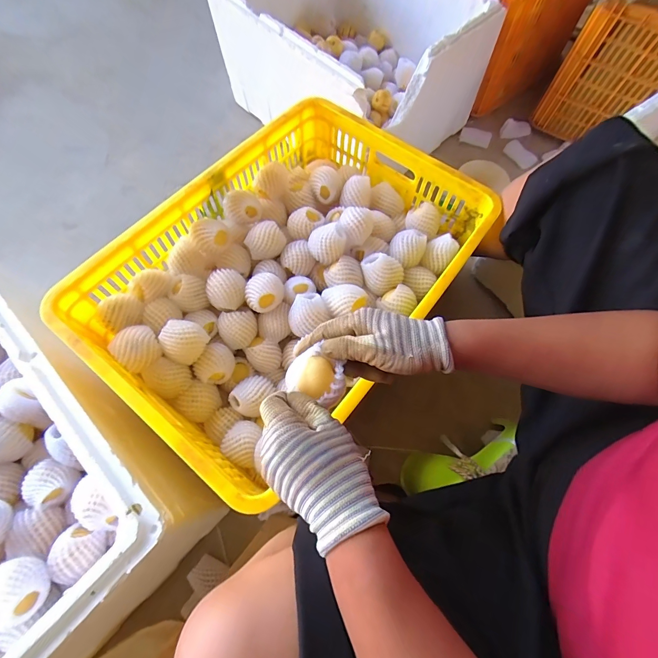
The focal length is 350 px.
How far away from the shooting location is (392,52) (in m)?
1.025

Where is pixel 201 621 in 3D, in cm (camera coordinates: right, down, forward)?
(-9.9, 22.7, 26.8)

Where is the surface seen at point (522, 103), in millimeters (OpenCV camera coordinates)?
(631, -735, 1136)

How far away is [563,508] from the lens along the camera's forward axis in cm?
33.0

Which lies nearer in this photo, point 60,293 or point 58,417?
point 58,417

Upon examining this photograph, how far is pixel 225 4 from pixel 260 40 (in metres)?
0.118

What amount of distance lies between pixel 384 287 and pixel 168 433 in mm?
383

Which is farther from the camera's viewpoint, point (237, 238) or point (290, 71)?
point (290, 71)

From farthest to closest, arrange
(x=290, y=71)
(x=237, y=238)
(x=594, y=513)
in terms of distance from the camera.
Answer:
(x=290, y=71) → (x=237, y=238) → (x=594, y=513)

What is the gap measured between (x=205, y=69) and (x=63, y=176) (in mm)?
597

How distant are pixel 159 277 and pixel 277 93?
0.673 metres

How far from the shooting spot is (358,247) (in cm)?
60.3

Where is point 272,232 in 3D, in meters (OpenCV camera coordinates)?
(-0.098, -0.165, 0.596)

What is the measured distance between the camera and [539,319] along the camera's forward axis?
0.343 meters

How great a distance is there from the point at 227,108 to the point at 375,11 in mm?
525

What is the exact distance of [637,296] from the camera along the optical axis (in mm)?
400

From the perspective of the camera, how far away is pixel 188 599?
1.926 feet

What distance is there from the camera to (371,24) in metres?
1.063

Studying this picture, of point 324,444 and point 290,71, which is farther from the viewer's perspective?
point 290,71

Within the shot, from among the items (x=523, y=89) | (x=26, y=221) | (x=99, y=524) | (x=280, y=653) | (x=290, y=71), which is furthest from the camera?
(x=523, y=89)

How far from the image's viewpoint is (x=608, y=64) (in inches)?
34.38

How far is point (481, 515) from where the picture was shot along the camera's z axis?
1.263 ft

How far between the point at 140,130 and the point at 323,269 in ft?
3.027
